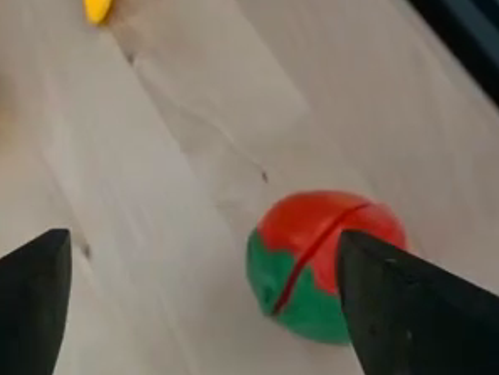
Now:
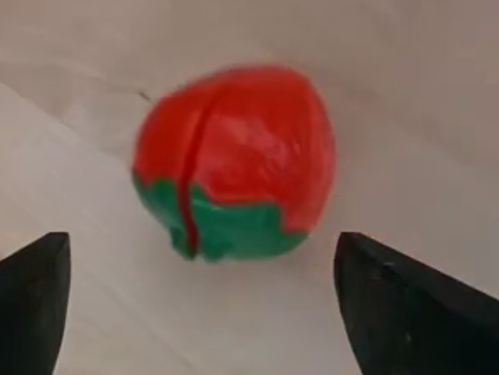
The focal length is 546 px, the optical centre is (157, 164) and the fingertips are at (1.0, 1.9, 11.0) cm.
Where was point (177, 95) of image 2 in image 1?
[313, 195]
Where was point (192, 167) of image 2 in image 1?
[311, 254]
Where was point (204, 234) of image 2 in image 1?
[291, 304]
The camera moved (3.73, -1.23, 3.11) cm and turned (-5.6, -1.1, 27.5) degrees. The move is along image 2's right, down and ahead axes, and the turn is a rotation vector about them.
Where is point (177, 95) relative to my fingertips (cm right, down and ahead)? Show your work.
Match in image 1: (313, 195)
Lens distortion: small
With the camera's turn undone = (313, 195) rotated by (5.6, 1.1, -27.5) degrees = (309, 65)
Parallax in x = 309 - 177 = 132 px
Pixels from centre = 309 - 157 = 152 px
Depth = (focal length * move right - pixels from centre * move ahead) / parallax = (546 * 3.73 - 152 * 3.11) / 132 = (2036.58 - 472.72) / 132 = 1563.86 / 132 = 11.8 cm
Right of the camera = (x - centre x) * depth / focal length = (177 - 157) * 11.8 / 546 = 0.4 cm
Down from the camera = (y - centre y) * depth / focal length = (95 - 164) * 11.8 / 546 = -1.5 cm
Offset = (right, down, depth) - fingertips = (0.4, -1.5, 11.8) - (1.0, 1.9, 11.0) = (-0.6, -3.4, 0.8) cm
Between the fingers? no
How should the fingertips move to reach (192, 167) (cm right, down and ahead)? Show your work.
Match in image 1: (311, 254)
Lens distortion: small
With the camera's turn undone = (311, 254) rotated by (5.6, 1.1, -27.5) degrees = (333, 119)
Parallax in x = 333 - 192 = 141 px
Pixels from centre = 333 - 157 = 176 px
Depth = (focal length * move right - pixels from centre * move ahead) / parallax = (546 * 3.73 - 176 * 3.11) / 141 = (2036.58 - 547.36) / 141 = 1489.22 / 141 = 10.6 cm
Right of the camera = (x - centre x) * depth / focal length = (192 - 157) * 10.6 / 546 = 0.7 cm
Down from the camera = (y - centre y) * depth / focal length = (167 - 164) * 10.6 / 546 = 0.1 cm
Offset = (right, down, depth) - fingertips = (0.7, 0.1, 10.6) - (1.0, 1.9, 11.0) = (-0.3, -1.8, -0.4) cm
Between the fingers? no
